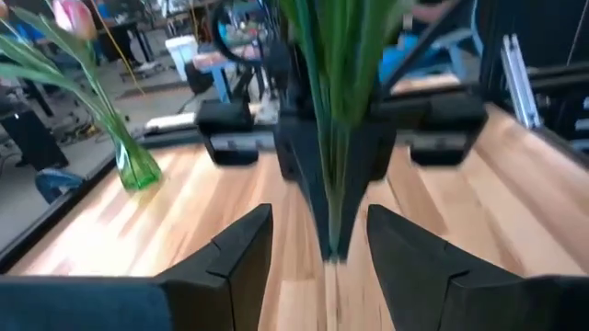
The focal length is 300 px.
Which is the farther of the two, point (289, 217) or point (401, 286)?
point (289, 217)

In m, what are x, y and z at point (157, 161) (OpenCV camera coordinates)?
(-0.271, -0.014, 0.581)

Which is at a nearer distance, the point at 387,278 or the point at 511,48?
the point at 387,278

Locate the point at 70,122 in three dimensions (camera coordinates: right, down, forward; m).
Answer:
(-2.728, -0.550, 3.560)

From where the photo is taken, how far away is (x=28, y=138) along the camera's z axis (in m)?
2.671

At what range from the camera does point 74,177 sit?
509 mm

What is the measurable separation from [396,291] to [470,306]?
3.1 centimetres

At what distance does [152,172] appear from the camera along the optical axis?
508mm

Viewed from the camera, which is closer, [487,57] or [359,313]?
[359,313]

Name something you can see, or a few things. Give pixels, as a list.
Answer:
- green stem [336, 138]

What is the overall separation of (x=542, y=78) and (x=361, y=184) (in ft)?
1.917

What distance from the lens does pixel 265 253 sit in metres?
0.088

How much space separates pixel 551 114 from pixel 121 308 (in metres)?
0.713

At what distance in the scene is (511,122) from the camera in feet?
1.557

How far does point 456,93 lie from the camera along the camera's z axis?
22.33 inches

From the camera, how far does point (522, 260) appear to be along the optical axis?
26.9 cm

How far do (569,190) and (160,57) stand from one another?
5952 mm

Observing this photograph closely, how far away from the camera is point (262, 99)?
699 mm
